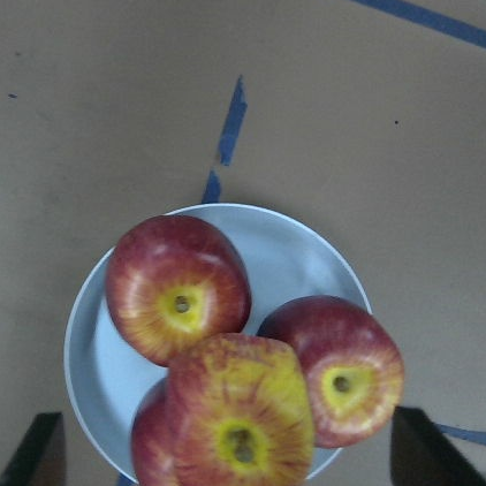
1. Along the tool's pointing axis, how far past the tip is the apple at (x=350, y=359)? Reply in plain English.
The fingertips would draw even with the apple at (x=350, y=359) after a forward move of 102 millimeters.
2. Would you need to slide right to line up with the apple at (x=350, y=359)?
yes
